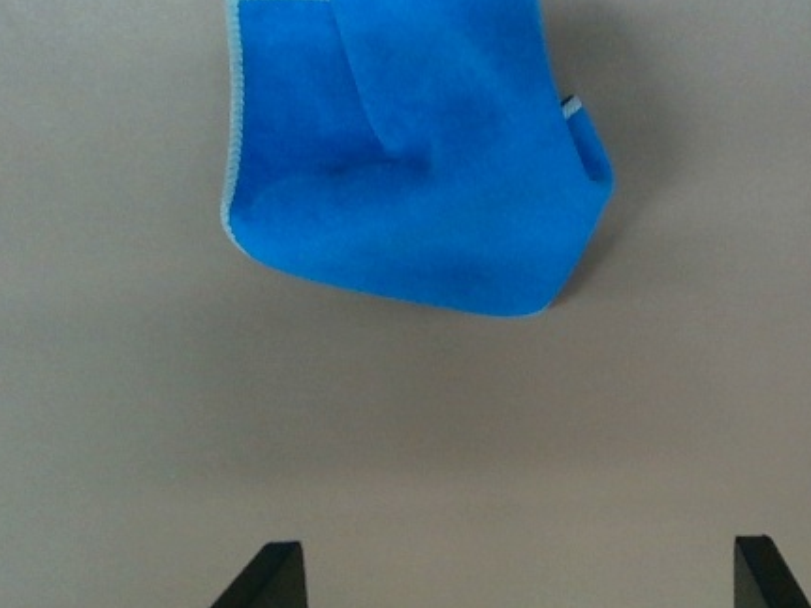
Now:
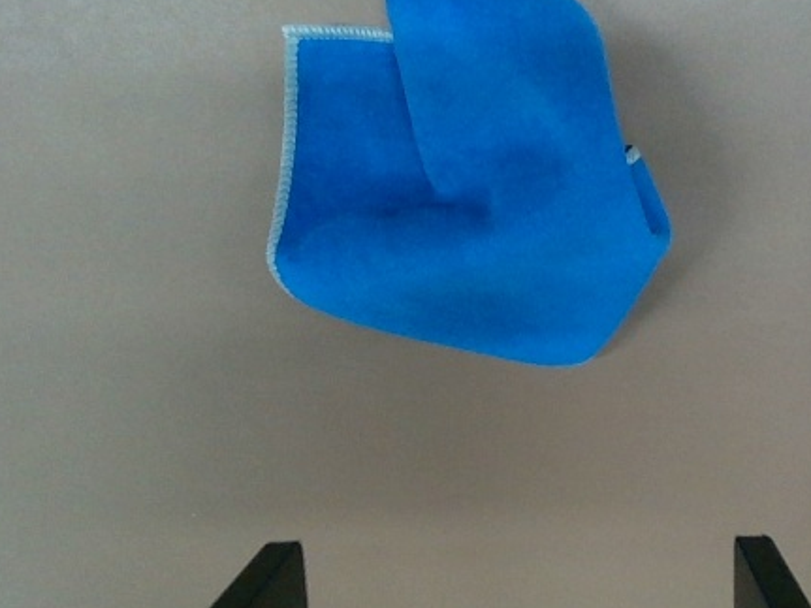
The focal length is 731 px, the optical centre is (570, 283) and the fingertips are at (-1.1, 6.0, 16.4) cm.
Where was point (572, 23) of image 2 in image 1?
out of view
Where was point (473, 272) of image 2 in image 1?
[419, 224]
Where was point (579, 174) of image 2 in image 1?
[514, 123]
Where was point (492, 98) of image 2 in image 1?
[427, 51]
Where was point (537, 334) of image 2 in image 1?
[489, 285]
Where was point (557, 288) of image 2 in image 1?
[504, 238]
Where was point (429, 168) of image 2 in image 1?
[376, 124]
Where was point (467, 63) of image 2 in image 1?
[401, 16]
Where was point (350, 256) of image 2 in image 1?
[301, 214]
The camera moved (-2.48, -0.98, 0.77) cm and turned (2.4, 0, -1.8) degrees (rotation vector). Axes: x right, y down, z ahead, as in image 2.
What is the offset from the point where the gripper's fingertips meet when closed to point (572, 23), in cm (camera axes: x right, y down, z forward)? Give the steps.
In image 1: out of view, so can't triangulate
Estimated depth ≈ 30.7 cm
Right of the camera = (x - centre x) * depth / focal length = (572 - 570) * 30.7 / 731 = 0.1 cm
Down from the camera = (y - centre y) * depth / focal length = (23 - 283) * 30.7 / 731 = -10.9 cm
From the fingertips = (right, down, depth) - fingertips = (0.1, -10.9, 30.7) - (-1.1, 6.0, 16.4) = (1.2, -16.9, 14.3) cm
Between the fingers? no
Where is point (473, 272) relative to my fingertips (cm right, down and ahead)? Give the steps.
In image 1: (419, 224)
Lens distortion: small
With the camera's turn undone = (419, 224) rotated by (-2.4, 0, 1.8) degrees = (421, 250)
Shift in x = 421 - 473 = -52 px
Pixels from centre = 421 - 570 = -149 px
Depth = (focal length * move right - pixels from centre * move ahead) / shift = (731 * (-2.48) - (-149) * 0.77) / (-52) = (-1812.88 - (-114.73)) / (-52) = -1698.15 / (-52) = 32.7 cm
Right of the camera = (x - centre x) * depth / focal length = (473 - 570) * 32.7 / 731 = -4.3 cm
Down from the camera = (y - centre y) * depth / focal length = (272 - 283) * 32.7 / 731 = -0.5 cm
From the fingertips = (right, down, depth) - fingertips = (-4.3, -0.5, 32.7) - (-1.1, 6.0, 16.4) = (-3.2, -6.5, 16.3) cm
Between the fingers? no
